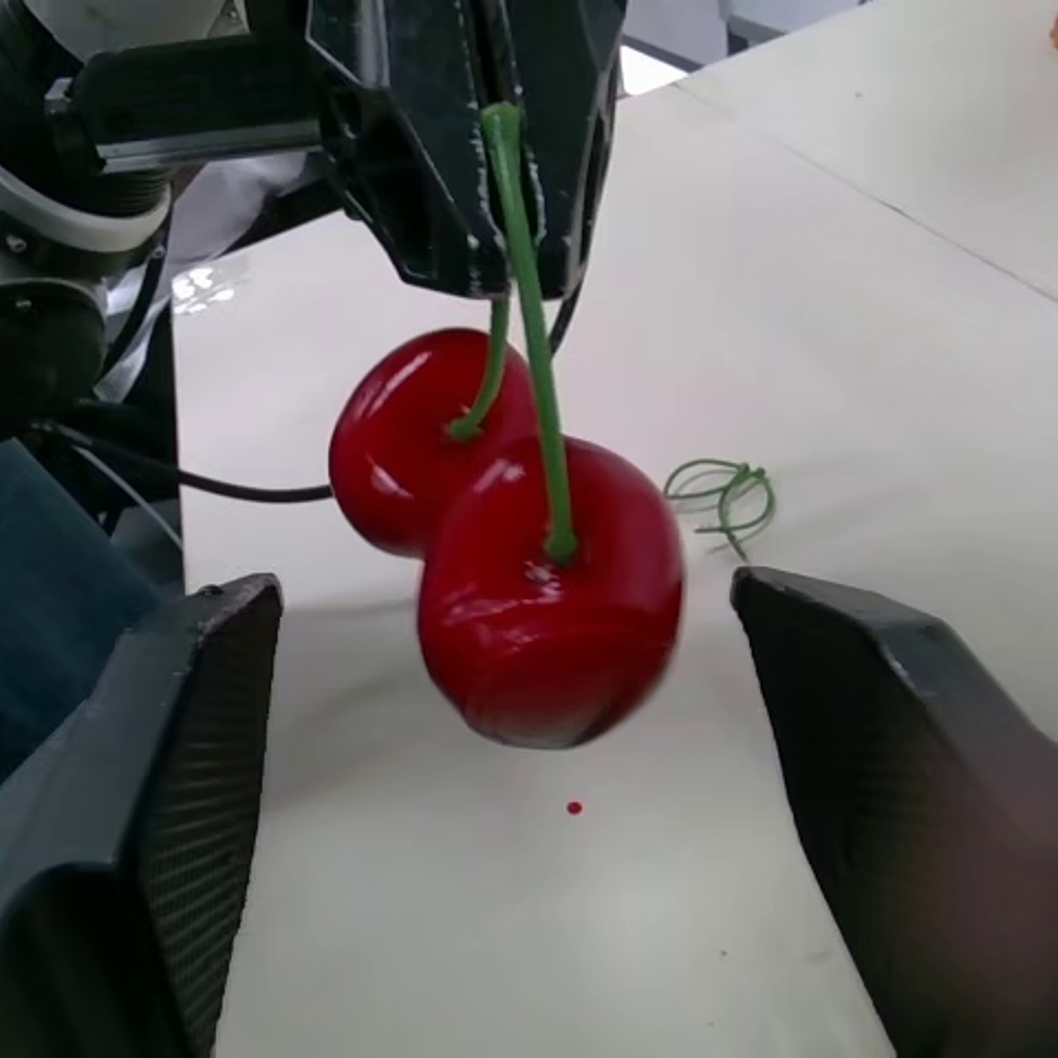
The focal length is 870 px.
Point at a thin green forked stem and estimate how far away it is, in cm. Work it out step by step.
Location: (503, 122)
Edges: (499, 104), (560, 563)
Size in the image = √((560 - 499)² + (563 - 104)²) = 463 px
Actual size ≈ 4.2 cm
Distance from the camera = focal length × actual size / size in the image = 870 × 4.2 / 463 = 7.9 cm
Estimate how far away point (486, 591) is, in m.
0.09
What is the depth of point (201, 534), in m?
0.41
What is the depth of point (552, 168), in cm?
8.0
